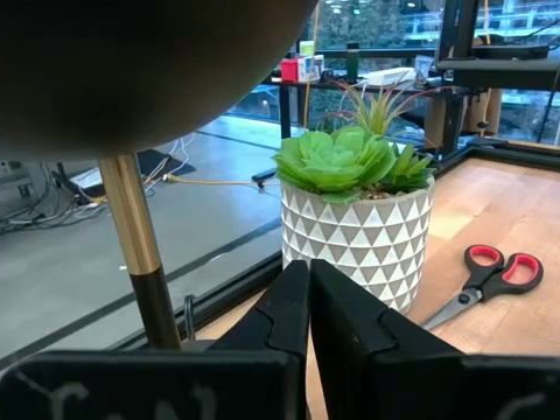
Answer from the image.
What is the distance between the spot at pixel (x=321, y=270) and the spot at pixel (x=268, y=245), measured point to point?
A: 2.06m B: 4.43m
A
What's the z-distance of the spot at pixel (x=291, y=236) from the camera?
A: 0.18m B: 0.05m C: 0.10m D: 0.33m
D
How far would I have to move to get from the spot at pixel (x=124, y=361) to the spot at pixel (x=44, y=267) in a straight line?
A: 1.61m B: 3.56m C: 2.39m
C
Find the distance between the spot at pixel (x=291, y=236) and the spot at pixel (x=64, y=296).
A: 1.85m B: 3.36m C: 6.10m
A
Need depth of the spot at pixel (x=321, y=270) from the camera.
A: 0.17m B: 0.06m C: 0.03m D: 0.10m
D
What's nearer the camera in this picture, the spot at pixel (x=44, y=267) or the spot at pixel (x=124, y=361)?
A: the spot at pixel (x=124, y=361) B: the spot at pixel (x=44, y=267)
A
depth of the spot at pixel (x=268, y=245)
A: 1.24m B: 2.15m
B
Judging by depth only, is the spot at pixel (x=64, y=296) nearer to the viewer than the spot at pixel (x=485, y=104)?
A: Yes B: No
A
